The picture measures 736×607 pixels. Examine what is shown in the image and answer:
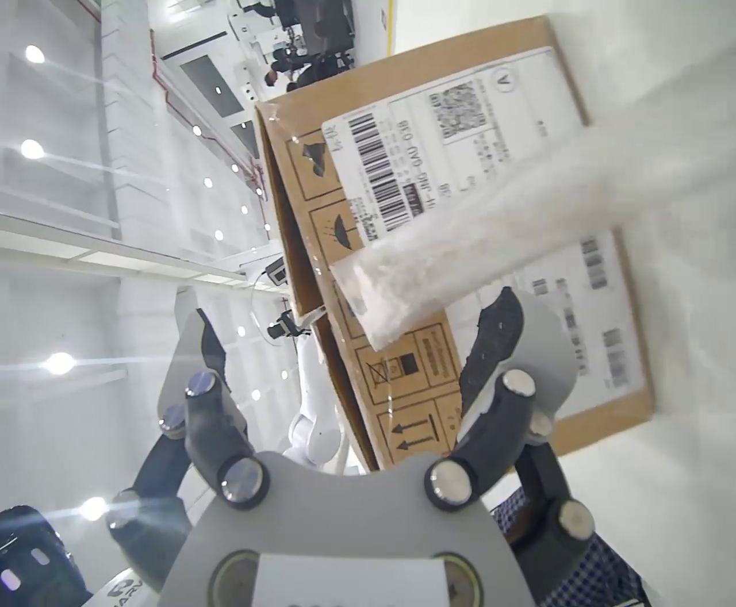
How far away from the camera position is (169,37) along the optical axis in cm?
462.0

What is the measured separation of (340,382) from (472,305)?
3.70 inches

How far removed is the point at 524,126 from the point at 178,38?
23.513 feet

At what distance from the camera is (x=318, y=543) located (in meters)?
0.050

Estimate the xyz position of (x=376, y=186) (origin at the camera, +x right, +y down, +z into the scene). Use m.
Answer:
(0.014, -0.063, 0.162)

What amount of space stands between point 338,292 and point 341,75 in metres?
0.127

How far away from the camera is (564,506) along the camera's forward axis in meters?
0.062

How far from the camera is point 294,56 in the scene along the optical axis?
3.742 m

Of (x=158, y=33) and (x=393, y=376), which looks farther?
(x=158, y=33)

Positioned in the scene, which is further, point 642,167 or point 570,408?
point 570,408

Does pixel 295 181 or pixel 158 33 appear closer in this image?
pixel 295 181

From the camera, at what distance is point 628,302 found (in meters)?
0.143

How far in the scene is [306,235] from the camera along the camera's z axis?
0.537ft

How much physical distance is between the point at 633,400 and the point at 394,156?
0.680 feet

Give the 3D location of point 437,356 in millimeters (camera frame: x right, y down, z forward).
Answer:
(50, 38, 165)

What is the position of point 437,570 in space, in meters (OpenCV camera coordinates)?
(0.015, 0.050, 0.046)

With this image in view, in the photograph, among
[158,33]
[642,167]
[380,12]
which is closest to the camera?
[642,167]

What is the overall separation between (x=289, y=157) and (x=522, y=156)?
13.5cm

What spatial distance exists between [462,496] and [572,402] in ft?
0.512

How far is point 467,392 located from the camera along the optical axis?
90mm

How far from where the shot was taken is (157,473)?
7.2cm

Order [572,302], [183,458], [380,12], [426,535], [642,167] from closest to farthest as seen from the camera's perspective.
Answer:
[426,535] < [183,458] < [642,167] < [572,302] < [380,12]

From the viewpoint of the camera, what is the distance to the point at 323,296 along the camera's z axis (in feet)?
0.545
